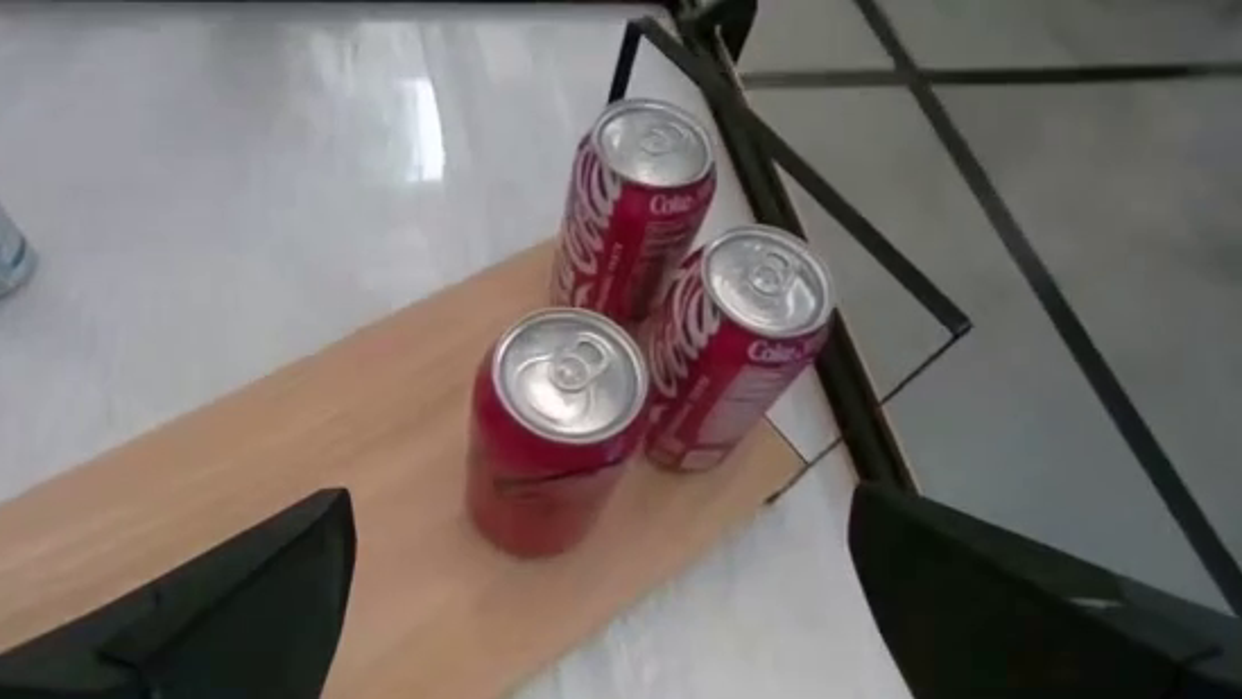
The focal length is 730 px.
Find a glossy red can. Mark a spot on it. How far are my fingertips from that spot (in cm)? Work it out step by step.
Where the fingertips would meet: pixel (598, 533), depth ≈ 10.9 cm
Glossy red can: pixel (734, 335), depth ≈ 28.0 cm
Ahead = object depth − fingertip depth = 28.0 − 10.9 = 17.1 cm
Right of the fingertips ≈ 6.8 cm
Down from the fingertips ≈ -4.7 cm
Straight-line distance = √(ahead² + right² + down²) = √(17.1² + 6.8² + (-4.7)²) = 19.0 cm
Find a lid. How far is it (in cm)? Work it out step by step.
Location: (568, 369)
Edges: (494, 375), (645, 375)
Size in the image = 645 − 494 = 151 px
True size ≈ 5.4 cm
Distance from the camera = focal length × true size / size in the image = 730 × 5.4 / 151 = 26.1 cm
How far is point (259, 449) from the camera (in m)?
0.358
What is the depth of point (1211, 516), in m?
1.457
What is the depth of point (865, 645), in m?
0.396
